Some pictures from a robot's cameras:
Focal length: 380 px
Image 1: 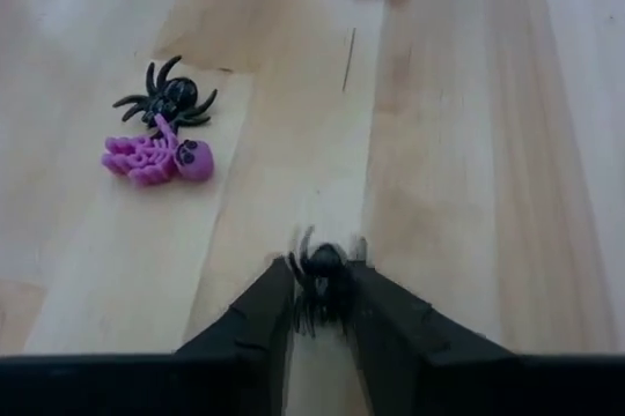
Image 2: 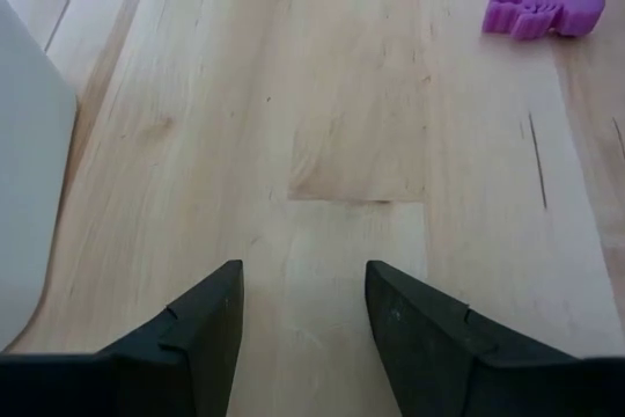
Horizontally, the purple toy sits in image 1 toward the left.
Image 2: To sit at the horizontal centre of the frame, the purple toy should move left.
